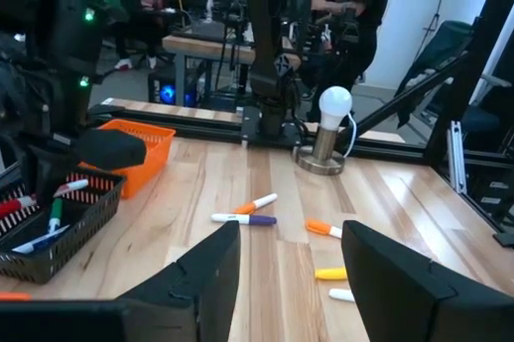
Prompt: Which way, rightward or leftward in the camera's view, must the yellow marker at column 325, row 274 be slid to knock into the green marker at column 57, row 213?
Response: Leftward.

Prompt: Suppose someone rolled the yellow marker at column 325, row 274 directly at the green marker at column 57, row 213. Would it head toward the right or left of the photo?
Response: Left.

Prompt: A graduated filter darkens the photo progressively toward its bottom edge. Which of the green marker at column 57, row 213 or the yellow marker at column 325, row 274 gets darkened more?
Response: The yellow marker.

